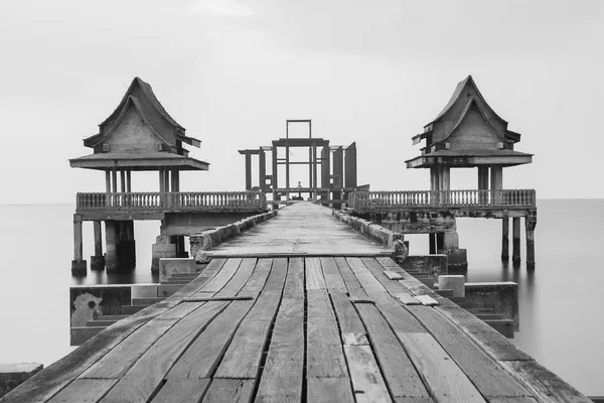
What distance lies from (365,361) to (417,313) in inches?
52.0

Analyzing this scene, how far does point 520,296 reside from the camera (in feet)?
79.3

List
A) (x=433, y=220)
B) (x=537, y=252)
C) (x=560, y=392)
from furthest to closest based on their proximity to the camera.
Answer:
(x=537, y=252) > (x=433, y=220) > (x=560, y=392)

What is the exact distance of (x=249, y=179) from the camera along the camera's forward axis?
134 ft

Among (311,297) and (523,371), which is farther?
(311,297)

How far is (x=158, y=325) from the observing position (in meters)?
4.25

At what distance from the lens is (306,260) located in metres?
7.71

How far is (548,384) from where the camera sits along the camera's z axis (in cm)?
301

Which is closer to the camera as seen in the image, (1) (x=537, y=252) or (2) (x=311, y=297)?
(2) (x=311, y=297)

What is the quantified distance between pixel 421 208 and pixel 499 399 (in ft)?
79.1

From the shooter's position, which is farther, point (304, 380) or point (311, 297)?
point (311, 297)

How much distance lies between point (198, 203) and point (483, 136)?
48.2 ft

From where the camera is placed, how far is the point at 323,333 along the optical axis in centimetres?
396

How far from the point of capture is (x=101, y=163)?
28.7 metres

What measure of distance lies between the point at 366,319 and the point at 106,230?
25.9m

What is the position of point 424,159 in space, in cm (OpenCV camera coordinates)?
(595, -203, 2956)

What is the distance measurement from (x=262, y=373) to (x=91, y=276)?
1065 inches

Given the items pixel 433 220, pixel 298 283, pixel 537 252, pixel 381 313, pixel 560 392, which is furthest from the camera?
pixel 537 252

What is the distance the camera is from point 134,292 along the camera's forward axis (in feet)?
21.0

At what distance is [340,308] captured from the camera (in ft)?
15.6

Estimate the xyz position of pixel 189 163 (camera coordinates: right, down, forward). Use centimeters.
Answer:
(-538, -181, 2914)

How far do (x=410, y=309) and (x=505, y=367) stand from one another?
1.50m

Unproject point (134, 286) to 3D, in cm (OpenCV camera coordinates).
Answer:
(-179, 91, 650)
